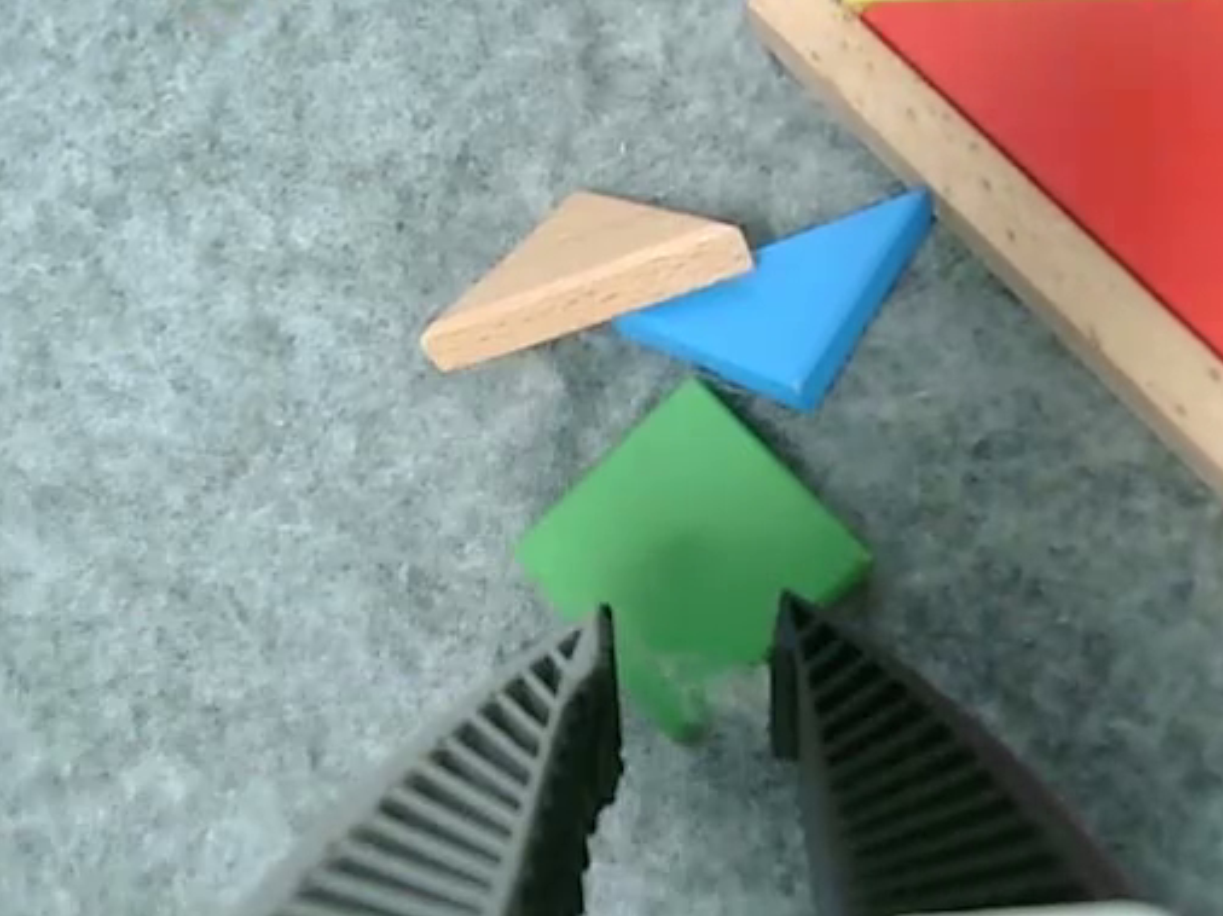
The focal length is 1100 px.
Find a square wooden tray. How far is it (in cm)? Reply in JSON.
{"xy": [1091, 291], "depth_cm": 13.0}
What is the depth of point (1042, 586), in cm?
13.3
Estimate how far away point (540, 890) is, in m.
0.091
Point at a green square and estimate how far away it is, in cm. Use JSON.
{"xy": [694, 525], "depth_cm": 13.7}
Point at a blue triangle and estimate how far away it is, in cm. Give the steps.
Location: (789, 296)
Edges: (764, 248), (833, 386)
Span in the image = √((833 − 764)² + (386 − 248)²) = 154 px
Physical span ≈ 2.0 cm
Depth = focal length × physical span / span in the image = 1100 × 2.0 / 154 = 14.3 cm
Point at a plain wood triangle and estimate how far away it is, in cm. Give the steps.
Location: (583, 269)
Edges: (448, 308), (706, 217)
Span in the image = √((706 − 448)² + (308 − 217)²) = 274 px
Physical span ≈ 3.7 cm
Depth = focal length × physical span / span in the image = 1100 × 3.7 / 274 = 14.9 cm
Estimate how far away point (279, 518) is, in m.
0.156
